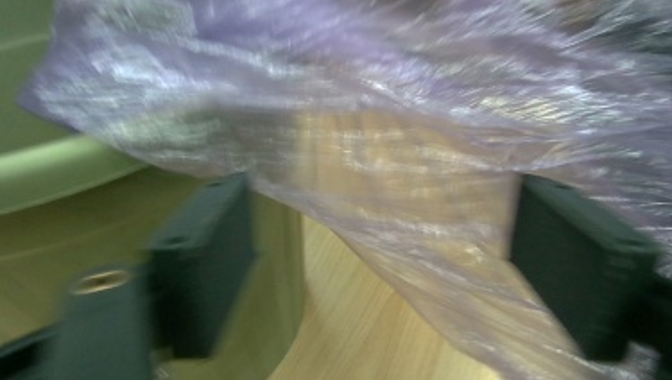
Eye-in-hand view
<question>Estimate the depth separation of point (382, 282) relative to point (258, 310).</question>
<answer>8.8 centimetres</answer>
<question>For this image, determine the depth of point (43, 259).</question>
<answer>11.0 centimetres</answer>
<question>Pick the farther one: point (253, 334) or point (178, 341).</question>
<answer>point (253, 334)</answer>
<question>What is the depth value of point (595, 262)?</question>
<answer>7.1 centimetres</answer>
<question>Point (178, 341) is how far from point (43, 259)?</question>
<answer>6.1 centimetres</answer>
